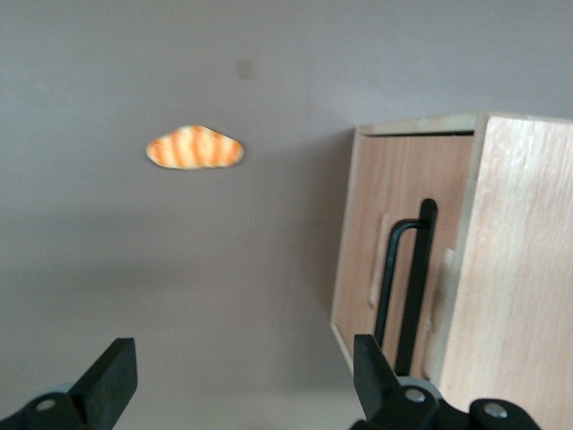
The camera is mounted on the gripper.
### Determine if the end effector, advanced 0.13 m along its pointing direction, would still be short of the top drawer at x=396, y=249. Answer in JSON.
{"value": true}

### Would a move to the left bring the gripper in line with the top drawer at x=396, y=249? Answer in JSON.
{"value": false}

